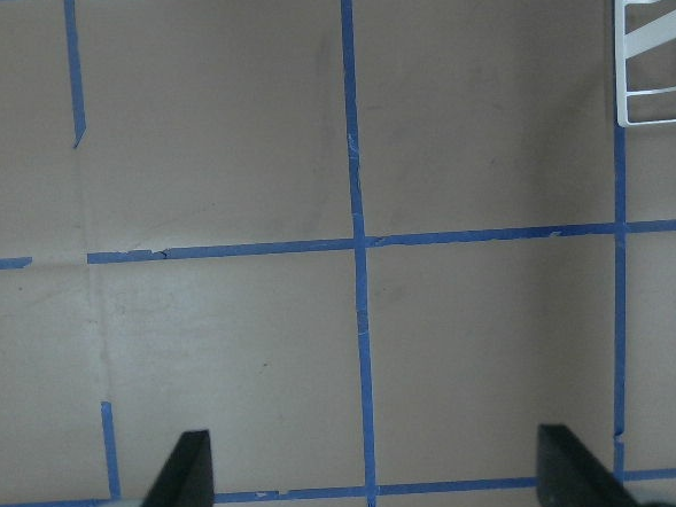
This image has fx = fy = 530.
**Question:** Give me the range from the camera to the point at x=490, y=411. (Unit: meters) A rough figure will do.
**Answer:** 0.51 m.

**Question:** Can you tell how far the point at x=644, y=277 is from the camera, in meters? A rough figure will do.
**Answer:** 0.49 m.

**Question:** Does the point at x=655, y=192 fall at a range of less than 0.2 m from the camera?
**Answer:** No.

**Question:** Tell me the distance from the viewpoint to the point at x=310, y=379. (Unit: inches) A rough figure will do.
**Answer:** 20 in.

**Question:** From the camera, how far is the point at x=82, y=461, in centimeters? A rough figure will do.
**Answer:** 51 cm.

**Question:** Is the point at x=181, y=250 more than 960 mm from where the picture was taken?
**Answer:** No.

